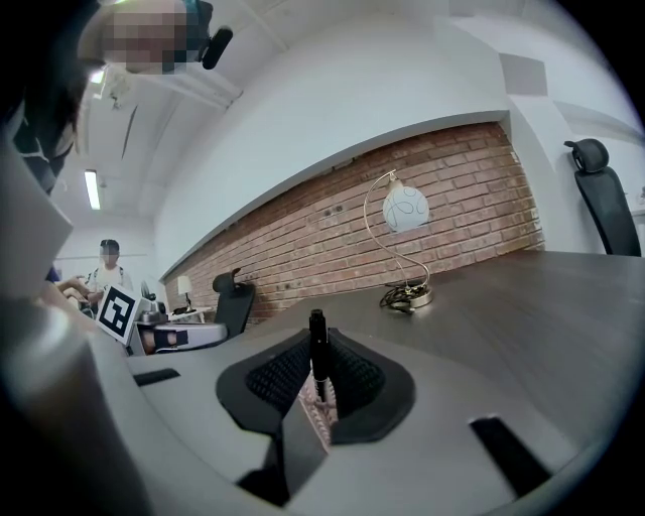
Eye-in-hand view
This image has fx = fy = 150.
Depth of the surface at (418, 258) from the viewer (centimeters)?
approx. 64 cm

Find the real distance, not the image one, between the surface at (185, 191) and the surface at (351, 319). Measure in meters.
approx. 2.34 m

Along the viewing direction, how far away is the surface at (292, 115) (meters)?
approx. 0.74 m

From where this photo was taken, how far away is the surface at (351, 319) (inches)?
approx. 17 in

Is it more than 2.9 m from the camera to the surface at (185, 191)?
no

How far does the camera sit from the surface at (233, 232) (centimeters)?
approx. 121 cm

